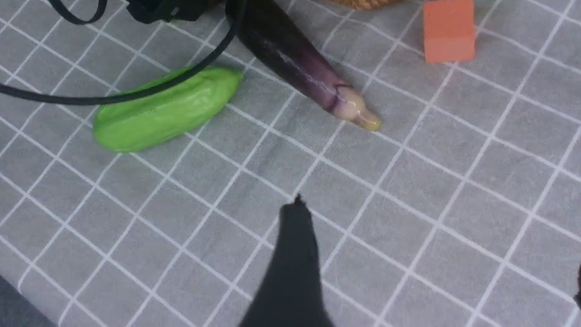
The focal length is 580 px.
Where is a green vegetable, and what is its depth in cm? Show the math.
Pixel: (136, 124)
Edge pixels: (95, 138), (238, 84)
Size in the image = √((238 - 95)² + (138 - 84)²) = 153 px
Physical size ≈ 12.1 cm
Distance from the camera = focal length × physical size / size in the image = 580 × 12.1 / 153 = 45.9 cm
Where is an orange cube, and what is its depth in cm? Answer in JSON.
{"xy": [446, 13], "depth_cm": 43.9}
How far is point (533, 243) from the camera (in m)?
0.39
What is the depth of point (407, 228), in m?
0.41
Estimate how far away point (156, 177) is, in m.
0.47
